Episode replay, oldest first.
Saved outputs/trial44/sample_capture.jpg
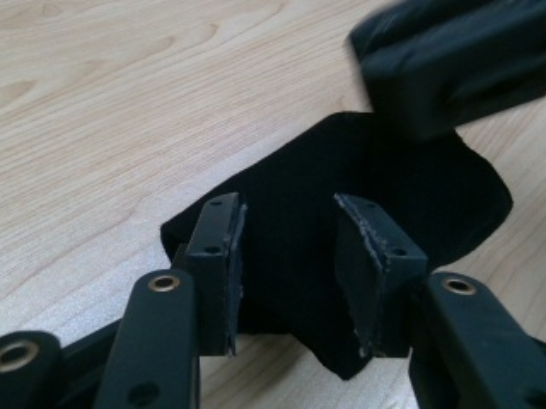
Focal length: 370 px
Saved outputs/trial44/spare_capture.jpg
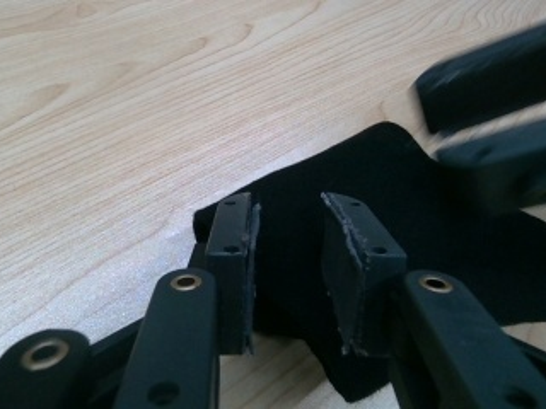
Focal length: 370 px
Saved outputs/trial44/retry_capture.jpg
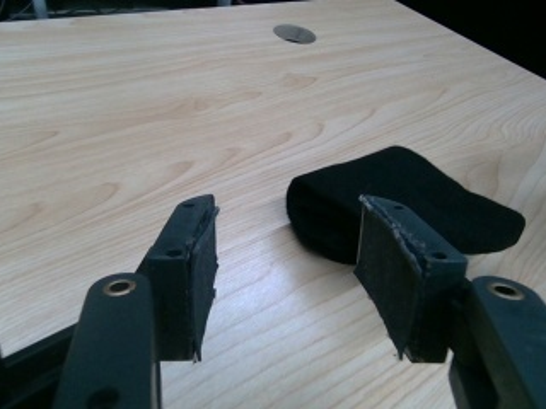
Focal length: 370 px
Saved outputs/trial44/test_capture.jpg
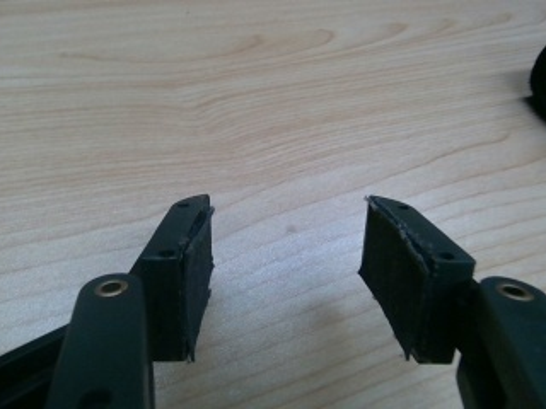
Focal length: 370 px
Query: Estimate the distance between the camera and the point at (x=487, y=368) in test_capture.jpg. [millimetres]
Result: 65
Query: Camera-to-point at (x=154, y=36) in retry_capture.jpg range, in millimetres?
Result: 356
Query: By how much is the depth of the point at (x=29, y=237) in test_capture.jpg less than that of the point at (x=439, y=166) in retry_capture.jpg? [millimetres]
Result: 182
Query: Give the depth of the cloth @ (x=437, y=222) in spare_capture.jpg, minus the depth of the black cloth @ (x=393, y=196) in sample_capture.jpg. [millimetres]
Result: 23
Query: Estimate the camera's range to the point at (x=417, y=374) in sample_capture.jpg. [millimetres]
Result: 71
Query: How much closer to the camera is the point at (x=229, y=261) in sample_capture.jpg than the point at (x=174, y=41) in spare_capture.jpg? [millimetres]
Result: 131
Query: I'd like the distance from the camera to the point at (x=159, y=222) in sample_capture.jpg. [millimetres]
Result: 146
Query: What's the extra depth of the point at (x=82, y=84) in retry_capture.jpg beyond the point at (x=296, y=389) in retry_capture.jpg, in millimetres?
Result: 121
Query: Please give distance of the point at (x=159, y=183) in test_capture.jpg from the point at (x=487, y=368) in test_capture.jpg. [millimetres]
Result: 111
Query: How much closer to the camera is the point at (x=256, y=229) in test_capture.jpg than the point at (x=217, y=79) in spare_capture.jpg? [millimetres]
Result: 67
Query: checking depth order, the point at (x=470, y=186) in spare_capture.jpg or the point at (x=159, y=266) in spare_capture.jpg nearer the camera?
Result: point at (x=470, y=186) in spare_capture.jpg
